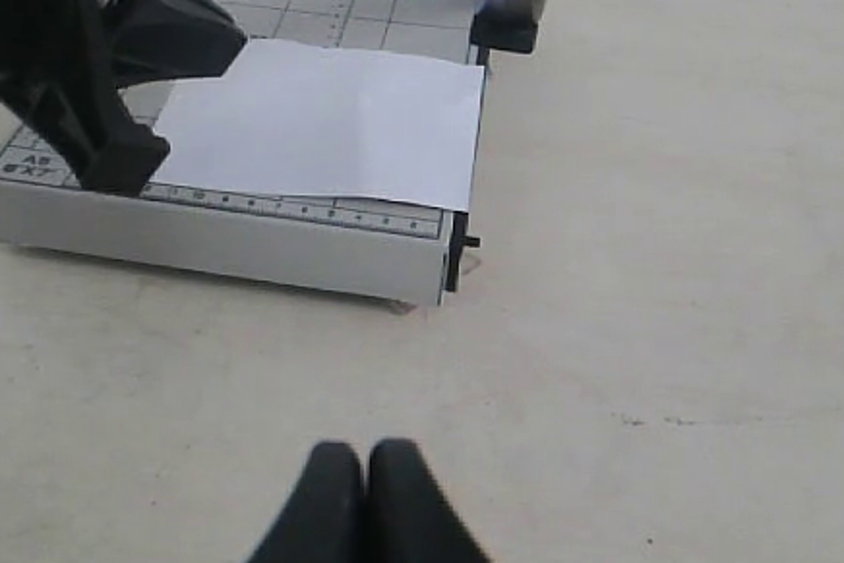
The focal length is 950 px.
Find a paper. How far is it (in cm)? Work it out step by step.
Position in the image: (304, 120)
Opposite edges: (167, 108), (477, 136)
Size in pixels = sqrt((477 - 167)^2 + (136 - 108)^2) = 311 px
Physical size ≈ 12.8 cm
Depth = focal length * physical size / size in pixels = 950 * 12.8 / 311 = 39.1 cm
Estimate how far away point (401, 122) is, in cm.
39.0
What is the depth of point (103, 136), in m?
0.27
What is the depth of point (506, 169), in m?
0.43
